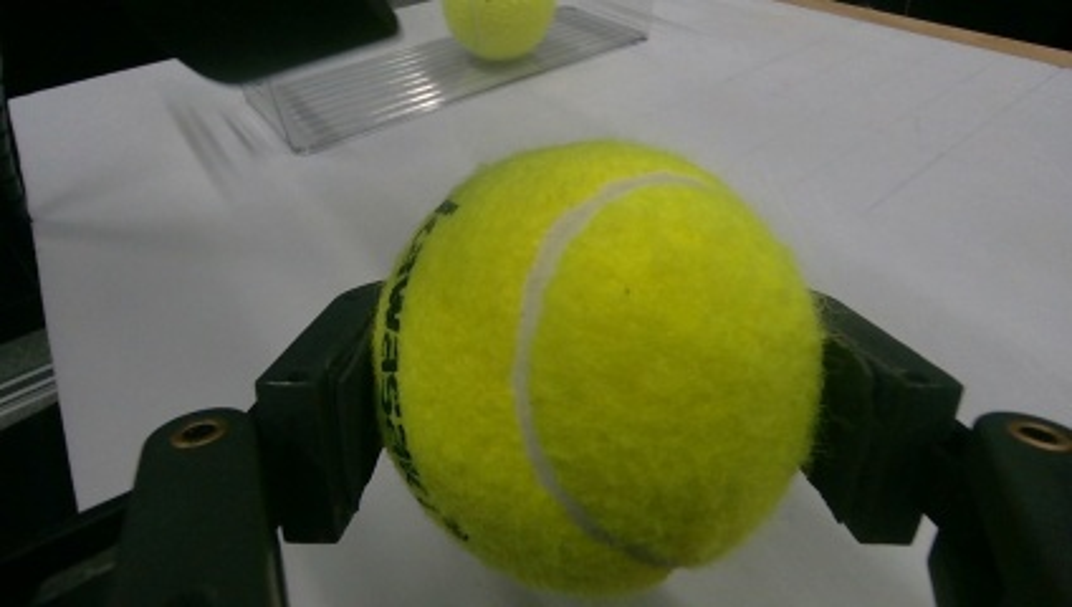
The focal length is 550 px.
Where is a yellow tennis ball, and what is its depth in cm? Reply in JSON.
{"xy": [496, 26], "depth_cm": 30.9}
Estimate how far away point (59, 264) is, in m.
0.212
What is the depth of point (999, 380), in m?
0.160
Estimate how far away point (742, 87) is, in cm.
31.3
